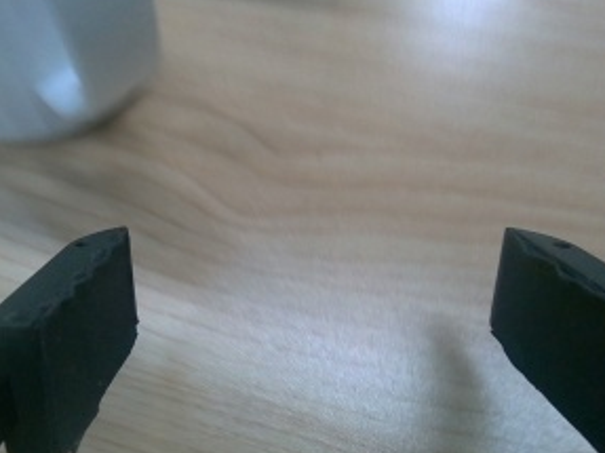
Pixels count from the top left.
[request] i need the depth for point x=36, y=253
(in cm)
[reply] 12.7 cm
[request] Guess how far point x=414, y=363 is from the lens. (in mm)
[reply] 116 mm
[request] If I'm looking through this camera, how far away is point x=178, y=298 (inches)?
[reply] 4.8 in
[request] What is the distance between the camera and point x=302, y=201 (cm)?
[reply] 13.9 cm
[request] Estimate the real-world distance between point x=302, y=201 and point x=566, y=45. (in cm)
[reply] 12.2 cm
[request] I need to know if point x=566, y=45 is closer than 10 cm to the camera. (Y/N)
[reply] N
